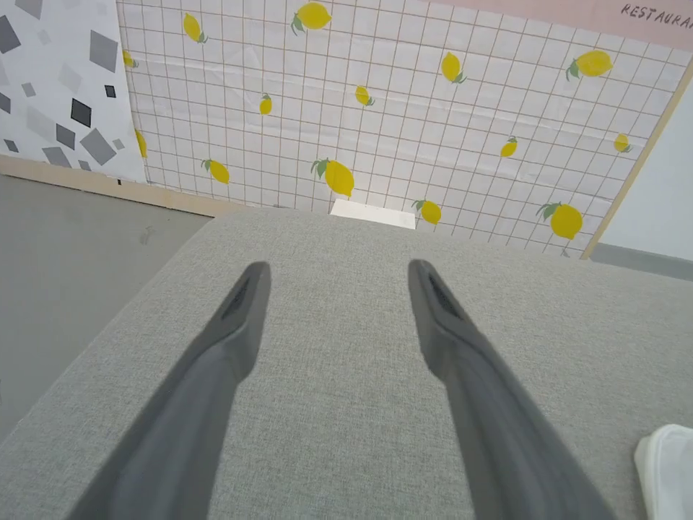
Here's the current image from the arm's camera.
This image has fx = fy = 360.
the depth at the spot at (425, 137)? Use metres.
0.812 m
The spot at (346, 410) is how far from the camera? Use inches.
9.0 in
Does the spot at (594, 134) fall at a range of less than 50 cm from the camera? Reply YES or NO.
NO
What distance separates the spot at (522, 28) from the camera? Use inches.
26.6 in
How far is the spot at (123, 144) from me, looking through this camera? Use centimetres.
90.3 cm
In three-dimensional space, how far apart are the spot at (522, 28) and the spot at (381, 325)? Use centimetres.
69.9 cm
